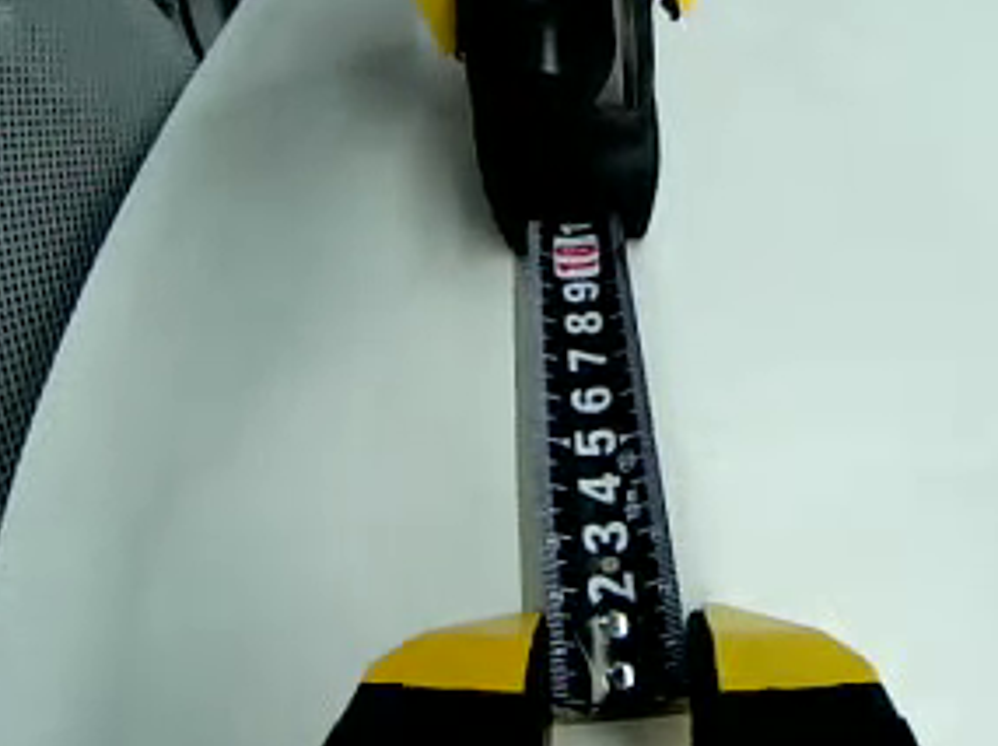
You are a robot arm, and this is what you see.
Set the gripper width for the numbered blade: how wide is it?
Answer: approximately 21 millimetres
